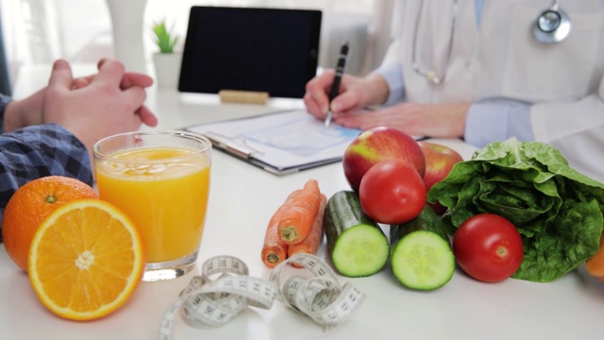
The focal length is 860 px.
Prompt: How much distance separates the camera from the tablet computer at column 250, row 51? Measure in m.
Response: 1.327 meters.

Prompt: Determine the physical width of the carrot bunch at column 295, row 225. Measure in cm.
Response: 4.4 centimeters.

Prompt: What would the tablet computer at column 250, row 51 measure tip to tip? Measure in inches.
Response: 8.3 inches.

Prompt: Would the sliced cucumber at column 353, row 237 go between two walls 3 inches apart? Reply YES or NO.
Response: YES.

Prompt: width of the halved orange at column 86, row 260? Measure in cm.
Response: 8.4 centimeters.

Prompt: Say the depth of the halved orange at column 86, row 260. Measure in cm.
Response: 62.6 centimeters.

